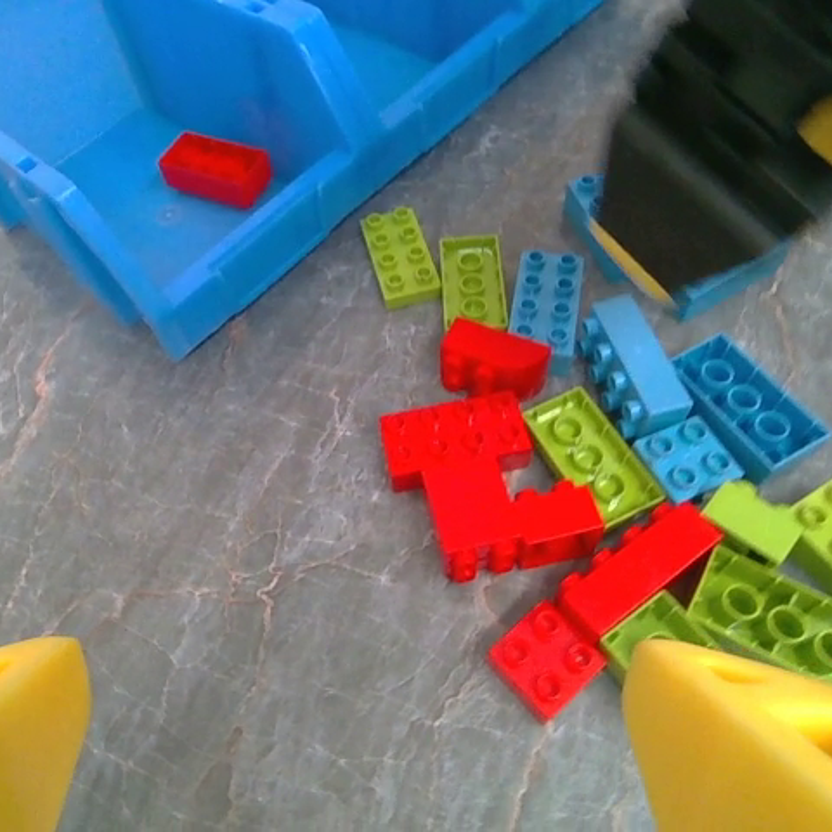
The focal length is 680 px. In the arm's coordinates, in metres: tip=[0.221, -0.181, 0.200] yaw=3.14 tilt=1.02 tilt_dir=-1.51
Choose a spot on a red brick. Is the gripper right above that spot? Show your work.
Red brick: at (215, 169)
Spot straight below the gripper: (413, 782)
Error right in the picture ≈ -0.101 m
Error up in the picture ≈ 0.330 m
Picture right, in the arm's axes = (cos(yaw), sin(yaw)) = (cos(3.14), sin(3.14)) = (-1.000, 0.002)
Picture up, in the arm's axes = (-sin(yaw), cos(yaw)) = (-0.002, -1.000)
Move = error right · picture right + error up · picture up = -0.101 · (-1.000, 0.002) + 0.330 · (-0.002, -1.000) = (0.100, -0.330) m
Target = tip + move = (0.221, -0.181) + (0.100, -0.330) = (0.321, -0.511) m
Distance to move = √(0.100² + (-0.330)²) = 0.345 m
Lined up (within 0.02 m)? 0.345 ≥ 0.02, so no
